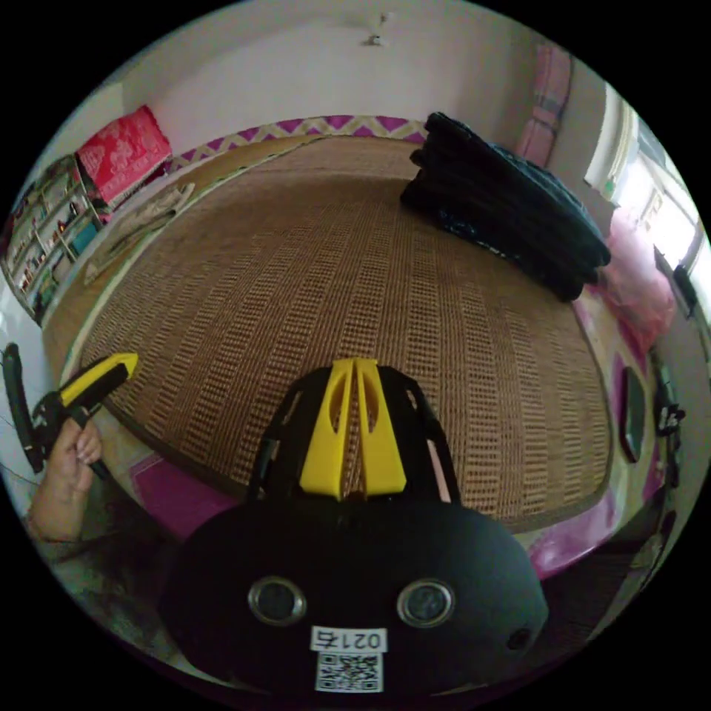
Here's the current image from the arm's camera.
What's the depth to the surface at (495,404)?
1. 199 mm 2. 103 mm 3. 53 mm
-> 1. 199 mm
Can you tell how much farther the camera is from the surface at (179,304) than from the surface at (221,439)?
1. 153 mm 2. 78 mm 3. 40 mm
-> 2. 78 mm
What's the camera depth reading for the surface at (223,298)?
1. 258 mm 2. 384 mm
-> 1. 258 mm
